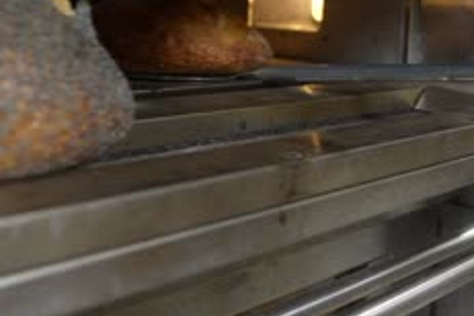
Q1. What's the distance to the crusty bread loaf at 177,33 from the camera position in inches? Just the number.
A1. 41

